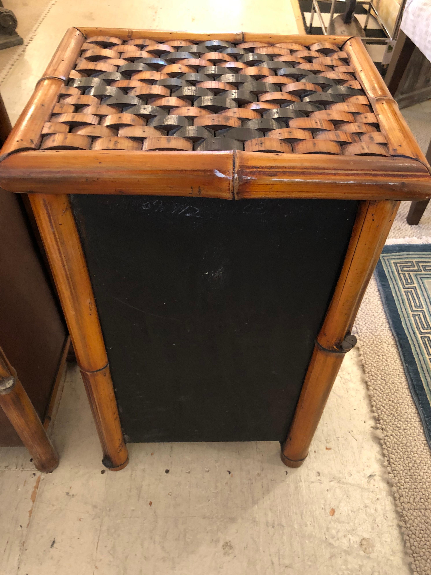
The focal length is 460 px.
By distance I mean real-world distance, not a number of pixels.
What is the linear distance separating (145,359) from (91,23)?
2448 millimetres

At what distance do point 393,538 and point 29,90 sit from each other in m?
2.34

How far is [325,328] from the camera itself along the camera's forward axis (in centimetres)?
78

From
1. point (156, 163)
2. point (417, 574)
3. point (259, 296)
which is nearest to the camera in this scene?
point (156, 163)

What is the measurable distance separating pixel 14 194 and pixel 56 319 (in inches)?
14.6

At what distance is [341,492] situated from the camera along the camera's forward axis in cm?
106

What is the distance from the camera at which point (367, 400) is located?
1229 mm

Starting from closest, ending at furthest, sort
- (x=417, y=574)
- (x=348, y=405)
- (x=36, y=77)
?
(x=417, y=574) → (x=348, y=405) → (x=36, y=77)

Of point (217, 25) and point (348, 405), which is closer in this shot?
point (348, 405)

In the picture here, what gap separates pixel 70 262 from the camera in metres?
0.68

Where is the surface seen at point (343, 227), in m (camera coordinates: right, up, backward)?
(0.18, 0.09, -0.65)

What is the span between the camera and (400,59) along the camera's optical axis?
187 centimetres

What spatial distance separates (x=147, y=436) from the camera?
40.5 inches

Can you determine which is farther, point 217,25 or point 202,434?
point 217,25

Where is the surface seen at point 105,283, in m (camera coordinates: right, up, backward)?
(-0.18, 0.01, -0.73)

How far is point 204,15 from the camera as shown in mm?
2651

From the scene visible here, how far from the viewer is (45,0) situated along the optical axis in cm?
293

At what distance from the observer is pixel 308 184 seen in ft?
1.87

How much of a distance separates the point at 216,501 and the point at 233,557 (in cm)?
12

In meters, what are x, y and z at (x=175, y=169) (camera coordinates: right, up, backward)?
(-0.05, 0.15, -0.57)

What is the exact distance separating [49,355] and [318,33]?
7.79 feet

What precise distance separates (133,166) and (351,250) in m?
0.33

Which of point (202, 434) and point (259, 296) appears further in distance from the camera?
point (202, 434)
